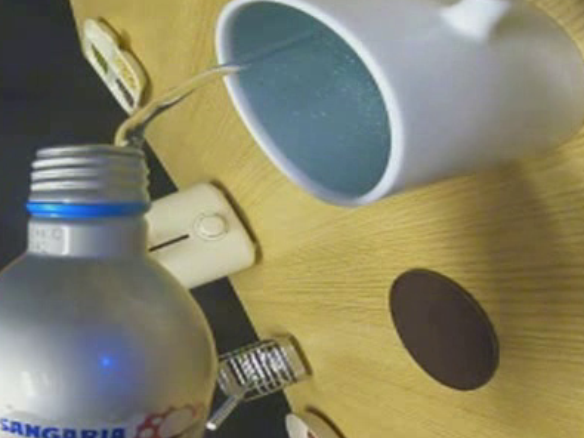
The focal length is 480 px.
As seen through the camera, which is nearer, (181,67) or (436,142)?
(436,142)

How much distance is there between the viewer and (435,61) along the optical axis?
0.119 metres

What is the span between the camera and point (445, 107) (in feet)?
0.404

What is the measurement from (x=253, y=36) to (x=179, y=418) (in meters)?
0.132

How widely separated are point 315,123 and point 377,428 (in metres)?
0.405

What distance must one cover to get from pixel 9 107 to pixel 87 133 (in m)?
0.161

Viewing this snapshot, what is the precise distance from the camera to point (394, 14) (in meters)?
0.118

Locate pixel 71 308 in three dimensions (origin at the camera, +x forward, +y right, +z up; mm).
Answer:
(86, -43, -20)

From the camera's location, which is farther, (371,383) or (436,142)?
(371,383)

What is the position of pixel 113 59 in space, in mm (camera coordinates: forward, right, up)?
(568, -207, 241)

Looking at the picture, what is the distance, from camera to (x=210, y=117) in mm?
466

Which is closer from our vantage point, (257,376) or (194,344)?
(194,344)

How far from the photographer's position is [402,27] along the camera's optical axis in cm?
11.7

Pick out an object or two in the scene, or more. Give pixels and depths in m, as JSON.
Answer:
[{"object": "dark round coaster", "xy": [442, 329], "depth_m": 0.298}, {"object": "bottle", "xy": [85, 397], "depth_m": 0.080}, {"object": "white cup", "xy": [404, 89], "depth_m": 0.116}]

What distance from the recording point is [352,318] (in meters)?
0.416

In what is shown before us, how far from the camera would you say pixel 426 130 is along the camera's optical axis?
12.3cm

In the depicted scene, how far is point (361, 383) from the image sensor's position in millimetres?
455

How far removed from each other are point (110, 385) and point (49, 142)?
835 millimetres
